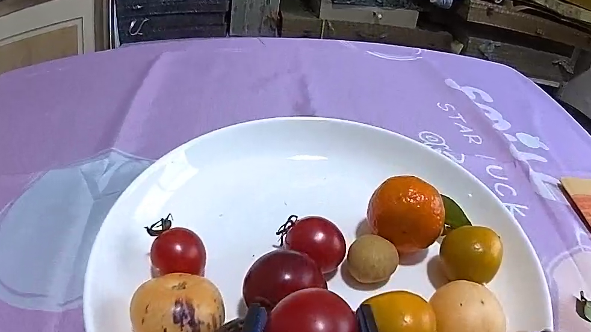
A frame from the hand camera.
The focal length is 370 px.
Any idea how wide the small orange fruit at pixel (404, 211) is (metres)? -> 0.05 metres.
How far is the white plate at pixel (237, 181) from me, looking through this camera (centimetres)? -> 25 centimetres.
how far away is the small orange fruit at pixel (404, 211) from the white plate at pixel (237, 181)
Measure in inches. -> 5 inches.
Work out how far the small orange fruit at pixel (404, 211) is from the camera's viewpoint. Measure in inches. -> 8 inches.
